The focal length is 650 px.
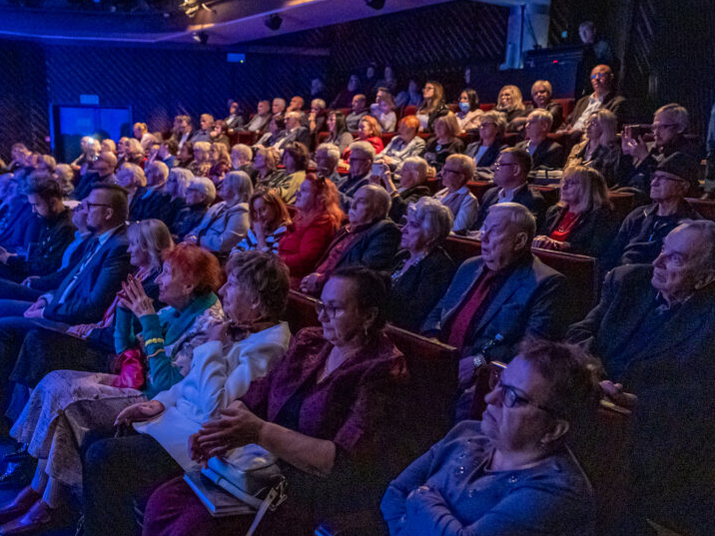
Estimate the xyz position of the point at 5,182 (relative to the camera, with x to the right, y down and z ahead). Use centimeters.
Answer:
(-305, -74, 561)

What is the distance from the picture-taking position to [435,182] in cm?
463

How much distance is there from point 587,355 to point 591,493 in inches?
10.0

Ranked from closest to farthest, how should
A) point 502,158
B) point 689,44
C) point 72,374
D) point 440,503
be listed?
1. point 440,503
2. point 72,374
3. point 502,158
4. point 689,44

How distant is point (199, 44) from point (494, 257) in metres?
10.2

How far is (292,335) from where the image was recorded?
6.76 ft

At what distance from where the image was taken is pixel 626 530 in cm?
169

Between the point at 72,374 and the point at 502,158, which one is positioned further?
the point at 502,158

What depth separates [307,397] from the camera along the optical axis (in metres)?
1.61

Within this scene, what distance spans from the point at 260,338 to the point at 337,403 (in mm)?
431

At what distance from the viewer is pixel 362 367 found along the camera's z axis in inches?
60.6

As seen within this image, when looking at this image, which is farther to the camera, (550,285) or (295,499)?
(550,285)

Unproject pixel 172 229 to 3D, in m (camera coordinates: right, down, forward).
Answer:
(-1.38, -0.29, 4.84)

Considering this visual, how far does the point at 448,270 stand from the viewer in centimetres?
273

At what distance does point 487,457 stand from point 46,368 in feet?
6.26

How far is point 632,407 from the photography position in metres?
1.57

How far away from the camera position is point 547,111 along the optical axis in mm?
5312

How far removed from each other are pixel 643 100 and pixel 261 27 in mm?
5288

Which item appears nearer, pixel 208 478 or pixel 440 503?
pixel 440 503

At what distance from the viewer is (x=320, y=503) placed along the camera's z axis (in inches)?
59.3

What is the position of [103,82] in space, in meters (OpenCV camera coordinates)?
(-4.29, -3.12, 11.03)

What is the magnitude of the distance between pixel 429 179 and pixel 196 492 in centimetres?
338

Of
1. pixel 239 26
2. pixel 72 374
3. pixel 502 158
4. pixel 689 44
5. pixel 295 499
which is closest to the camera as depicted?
pixel 295 499
